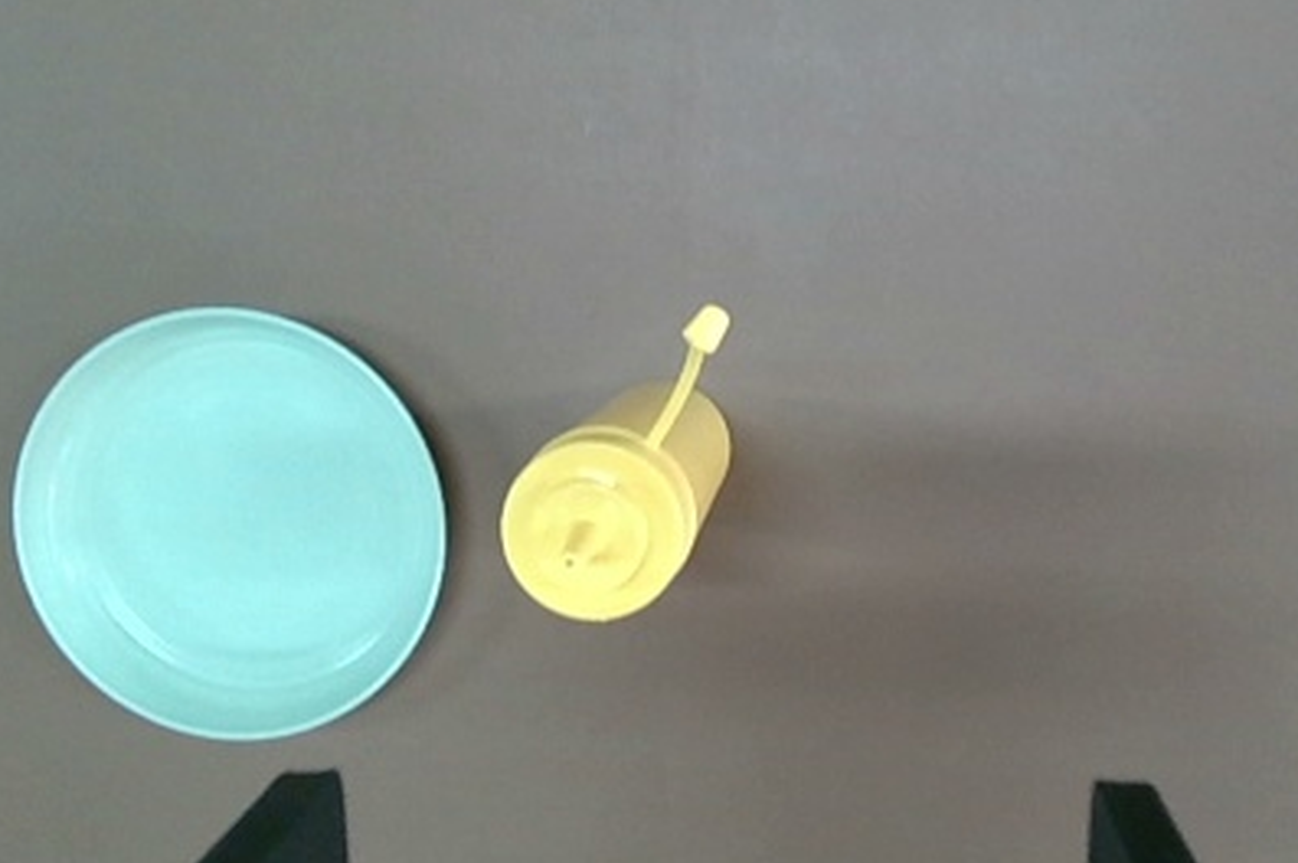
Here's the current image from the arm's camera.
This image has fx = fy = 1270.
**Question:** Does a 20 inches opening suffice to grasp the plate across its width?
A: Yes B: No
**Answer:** A

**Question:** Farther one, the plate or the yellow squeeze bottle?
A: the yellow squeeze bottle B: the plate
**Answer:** B

